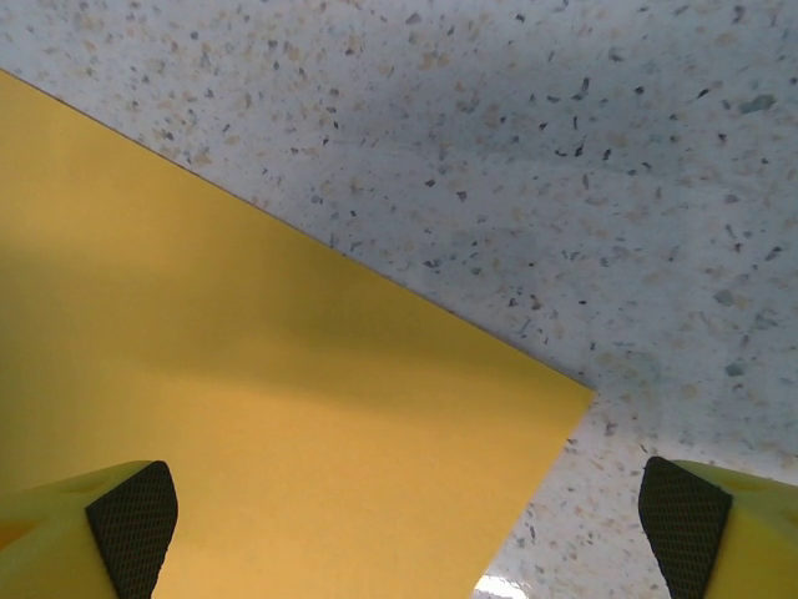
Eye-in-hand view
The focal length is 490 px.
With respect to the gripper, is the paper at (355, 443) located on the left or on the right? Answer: left
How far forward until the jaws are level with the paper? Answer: 3 centimetres
